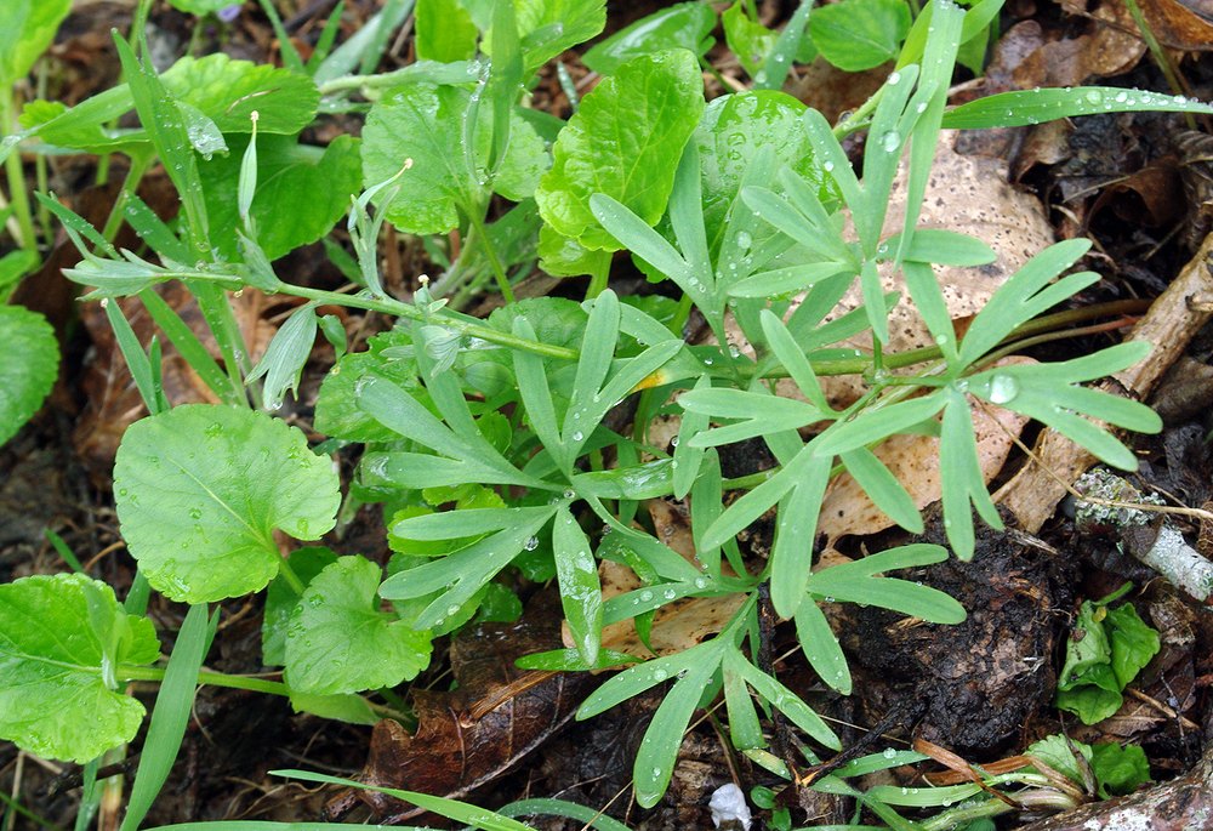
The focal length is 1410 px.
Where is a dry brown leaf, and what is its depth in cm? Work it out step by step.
Location: (963, 214)
Endpoints: (832, 398), (1007, 168)
Size in the image = sqrt((1007 - 832)**2 + (398 - 168)**2) = 289 px
Physical size ~ 4.7 cm
Depth = focal length * physical size / size in the image = 1410 * 4.7 / 289 = 22.9 cm
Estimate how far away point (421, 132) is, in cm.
21.0
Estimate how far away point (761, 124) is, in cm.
19.6
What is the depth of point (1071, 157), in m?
0.233
